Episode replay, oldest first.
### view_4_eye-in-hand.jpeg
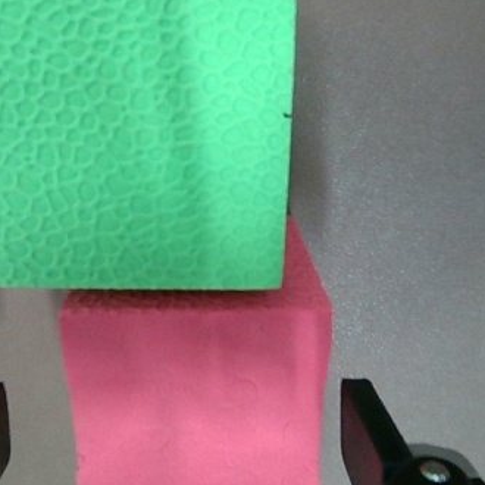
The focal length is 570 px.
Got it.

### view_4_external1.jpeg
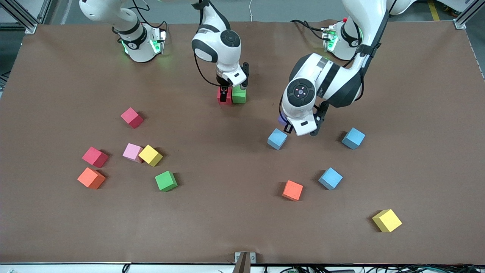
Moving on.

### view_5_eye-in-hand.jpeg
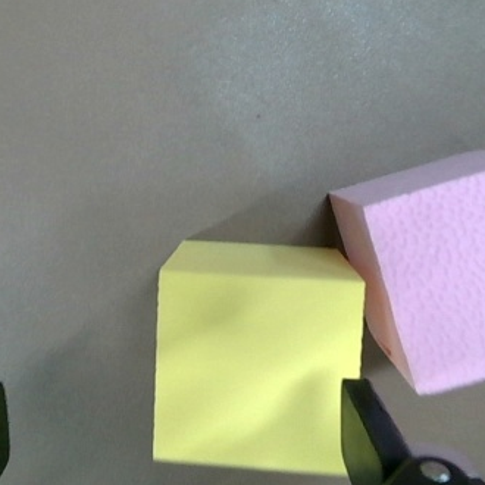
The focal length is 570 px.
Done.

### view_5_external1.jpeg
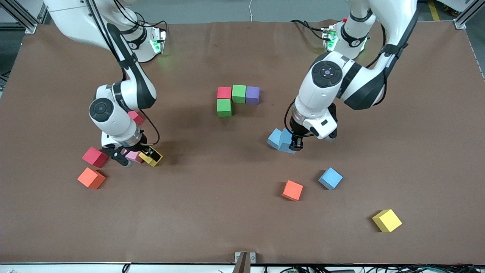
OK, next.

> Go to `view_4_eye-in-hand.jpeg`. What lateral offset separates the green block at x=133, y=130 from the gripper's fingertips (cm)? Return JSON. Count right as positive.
{"right_cm": -0.5}
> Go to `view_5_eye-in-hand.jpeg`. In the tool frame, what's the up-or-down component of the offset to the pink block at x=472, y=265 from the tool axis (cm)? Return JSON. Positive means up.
{"up_cm": 3.5}
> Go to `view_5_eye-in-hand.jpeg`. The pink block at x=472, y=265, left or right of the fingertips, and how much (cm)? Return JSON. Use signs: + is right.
{"right_cm": 8.7}
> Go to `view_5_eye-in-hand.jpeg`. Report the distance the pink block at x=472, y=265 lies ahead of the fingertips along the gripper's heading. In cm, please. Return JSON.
{"estimate_cm": 0.6}
